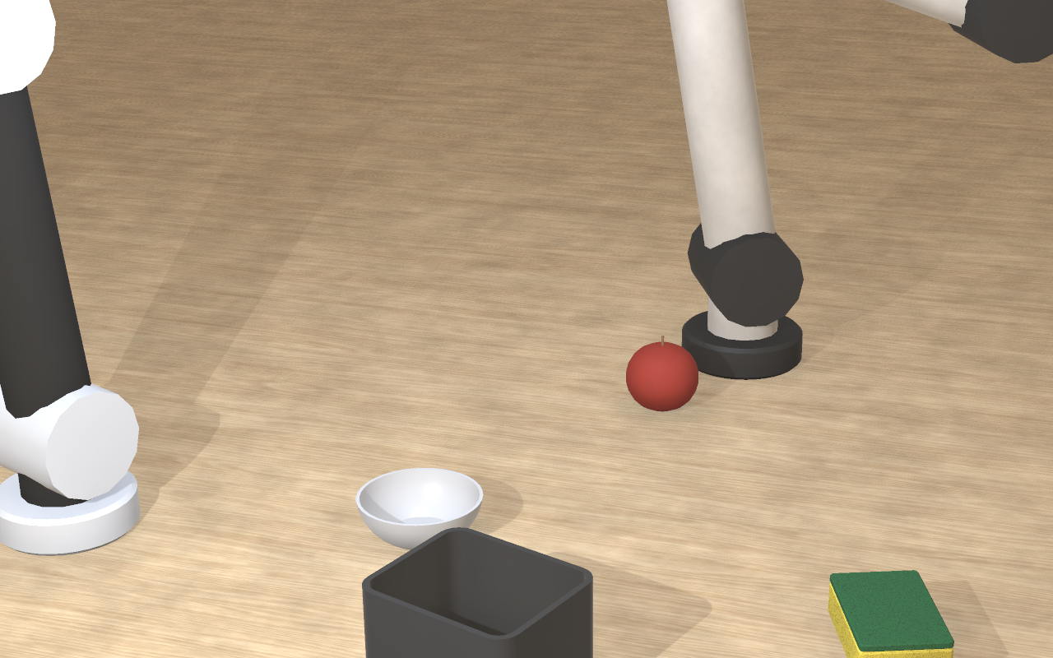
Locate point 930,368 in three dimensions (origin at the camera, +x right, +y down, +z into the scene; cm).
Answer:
(42.6, 4.1, 188.4)

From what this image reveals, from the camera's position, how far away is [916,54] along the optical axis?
127.26 inches

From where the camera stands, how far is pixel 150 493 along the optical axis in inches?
64.41

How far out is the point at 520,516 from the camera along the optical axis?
1584mm

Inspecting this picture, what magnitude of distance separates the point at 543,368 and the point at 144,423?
42.0 cm

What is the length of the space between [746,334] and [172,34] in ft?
6.375

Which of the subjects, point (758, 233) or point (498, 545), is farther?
point (758, 233)

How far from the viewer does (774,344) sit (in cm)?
186.0

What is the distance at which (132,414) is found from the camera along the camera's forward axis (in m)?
1.543

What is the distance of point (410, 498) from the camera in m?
1.584

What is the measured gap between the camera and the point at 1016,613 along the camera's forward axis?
1.418m

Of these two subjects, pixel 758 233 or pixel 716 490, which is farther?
pixel 758 233

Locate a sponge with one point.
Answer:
[887, 616]

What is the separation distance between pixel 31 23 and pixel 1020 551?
3.005 ft

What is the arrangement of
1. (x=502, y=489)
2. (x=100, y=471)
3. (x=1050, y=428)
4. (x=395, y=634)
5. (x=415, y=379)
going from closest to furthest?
(x=395, y=634) → (x=100, y=471) → (x=502, y=489) → (x=1050, y=428) → (x=415, y=379)

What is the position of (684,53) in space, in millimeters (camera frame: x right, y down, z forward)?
(156, -273, 1767)

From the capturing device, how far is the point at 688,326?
1909 mm

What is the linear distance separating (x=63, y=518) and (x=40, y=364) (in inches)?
5.37
